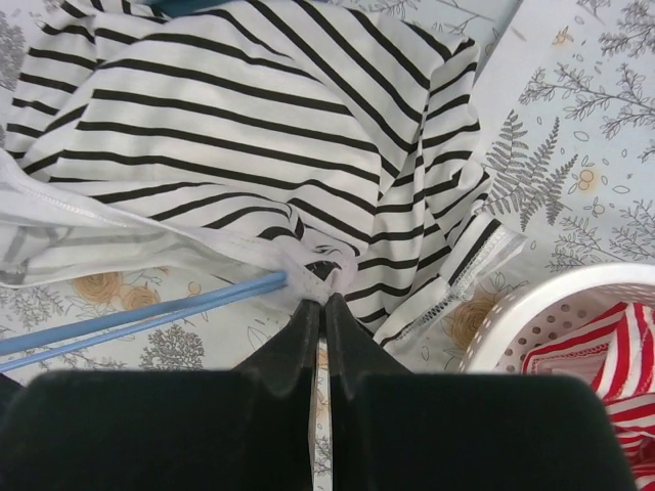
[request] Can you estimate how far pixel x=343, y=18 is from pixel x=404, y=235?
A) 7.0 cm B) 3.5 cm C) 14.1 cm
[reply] C
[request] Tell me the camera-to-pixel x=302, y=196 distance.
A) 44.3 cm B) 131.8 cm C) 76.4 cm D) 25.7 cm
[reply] D
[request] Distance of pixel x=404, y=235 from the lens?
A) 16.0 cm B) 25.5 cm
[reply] B
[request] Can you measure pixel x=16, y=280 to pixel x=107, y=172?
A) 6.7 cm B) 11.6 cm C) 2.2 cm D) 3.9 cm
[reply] B
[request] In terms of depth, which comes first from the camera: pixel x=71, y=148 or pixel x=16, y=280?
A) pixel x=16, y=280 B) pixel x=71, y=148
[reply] B
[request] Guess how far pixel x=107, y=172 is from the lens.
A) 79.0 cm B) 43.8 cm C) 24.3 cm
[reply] C
